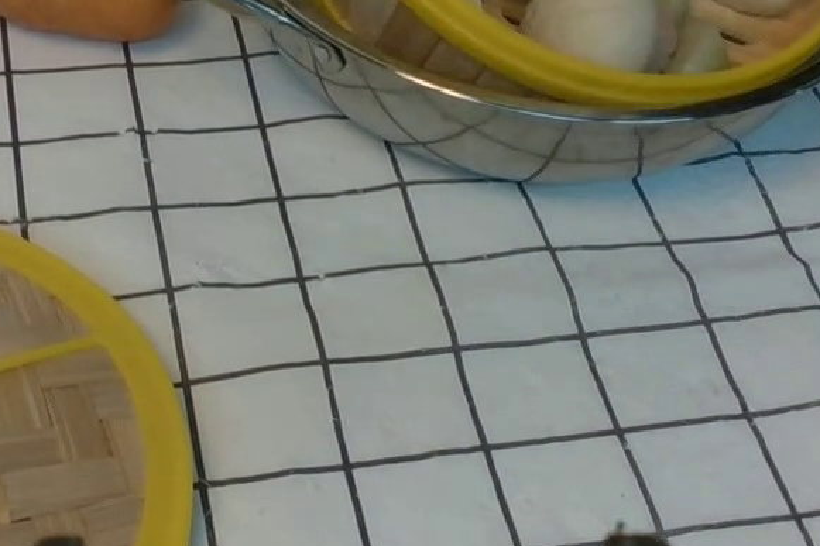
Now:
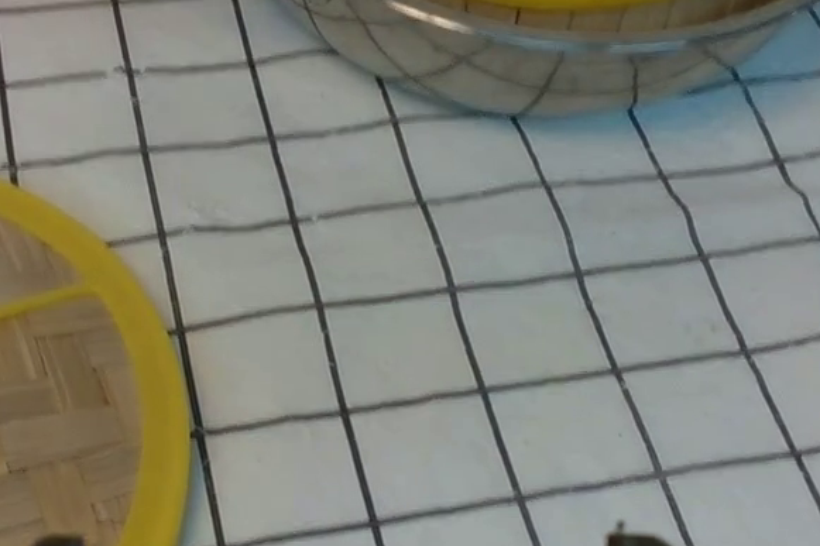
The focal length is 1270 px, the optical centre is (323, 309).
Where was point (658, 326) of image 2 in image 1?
[660, 388]
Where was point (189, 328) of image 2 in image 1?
[195, 381]
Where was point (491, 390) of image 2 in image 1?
[494, 447]
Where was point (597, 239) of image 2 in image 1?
[601, 302]
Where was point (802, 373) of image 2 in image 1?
[803, 437]
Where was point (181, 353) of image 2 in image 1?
[186, 405]
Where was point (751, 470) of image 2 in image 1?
[752, 531]
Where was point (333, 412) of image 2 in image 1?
[336, 466]
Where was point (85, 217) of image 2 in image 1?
[93, 272]
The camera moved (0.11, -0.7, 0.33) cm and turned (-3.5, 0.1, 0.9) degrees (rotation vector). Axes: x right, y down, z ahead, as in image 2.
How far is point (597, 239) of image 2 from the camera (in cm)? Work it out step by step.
Same point in image 1: (601, 302)
Lens distortion: small
Without the rotation = (601, 302) rotated by (3.5, -0.1, -0.9) degrees = (599, 220)
Parallax in y = 220 - 239 = -19 px
Pixels from centre = 220 - 309 = -89 px
Depth = (focal length * move down - pixels from centre * move ahead) / parallax = (1270 * (-0.7) - (-89) * 0.33) / (-19) = (-889 - (-29.37)) / (-19) = -859.63 / (-19) = 45.2 cm
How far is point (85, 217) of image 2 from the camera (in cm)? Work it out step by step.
Same point in image 1: (93, 272)
Lens distortion: small
Without the rotation = (93, 272) rotated by (3.5, -0.1, -0.9) degrees = (89, 198)
Parallax in y = 198 - 217 = -19 px
Pixels from centre = 198 - 309 = -111 px
Depth = (focal length * move down - pixels from centre * move ahead) / parallax = (1270 * (-0.7) - (-111) * 0.33) / (-19) = (-889 - (-36.63)) / (-19) = -852.37 / (-19) = 44.9 cm
